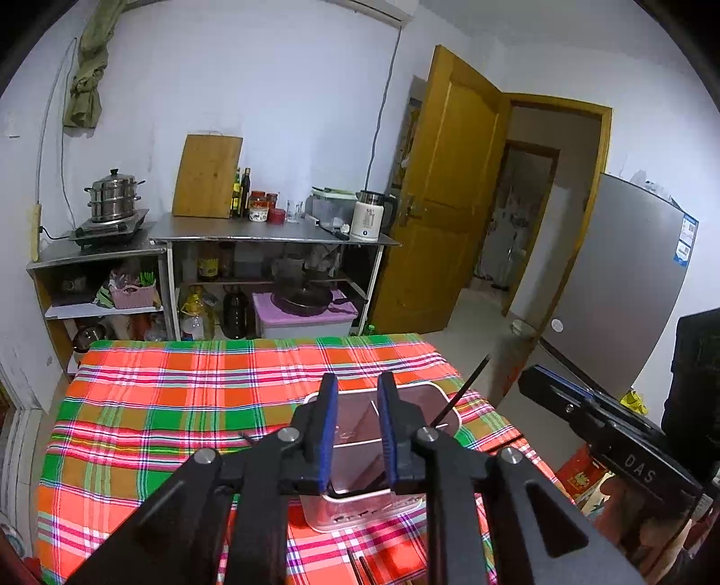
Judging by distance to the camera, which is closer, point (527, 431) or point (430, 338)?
point (527, 431)

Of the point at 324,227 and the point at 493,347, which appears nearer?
the point at 324,227

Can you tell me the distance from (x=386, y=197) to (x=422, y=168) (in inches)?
13.14

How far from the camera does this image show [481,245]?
3.21m

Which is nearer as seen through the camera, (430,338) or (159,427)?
(159,427)

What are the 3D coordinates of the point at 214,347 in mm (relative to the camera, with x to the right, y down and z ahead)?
(-263, 72, 467)

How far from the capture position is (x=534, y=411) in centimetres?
103.1

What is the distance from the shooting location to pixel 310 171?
1.44m

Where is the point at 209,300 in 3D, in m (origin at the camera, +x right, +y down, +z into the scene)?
(-0.839, -0.051, 1.438)

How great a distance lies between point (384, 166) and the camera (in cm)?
163.3

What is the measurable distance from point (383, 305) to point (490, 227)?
7.935 feet

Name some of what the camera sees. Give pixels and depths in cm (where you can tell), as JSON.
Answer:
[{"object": "metal kitchen shelf", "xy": [270, 234], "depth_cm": 114.0}, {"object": "yellow door", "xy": [441, 194], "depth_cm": 150.6}, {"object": "grey fridge", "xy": [621, 292]}, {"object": "plaid tablecloth", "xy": [180, 395], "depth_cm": 34.6}, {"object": "white plastic utensil bin", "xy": [432, 391], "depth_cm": 28.7}]

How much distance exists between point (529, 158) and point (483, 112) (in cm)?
184.9

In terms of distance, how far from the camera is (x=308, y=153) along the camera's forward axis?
1.38 meters

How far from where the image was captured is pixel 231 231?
1064 millimetres

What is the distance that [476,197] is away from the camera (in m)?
1.67

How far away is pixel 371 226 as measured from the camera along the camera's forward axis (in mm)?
1292

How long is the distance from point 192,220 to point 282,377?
111.7cm
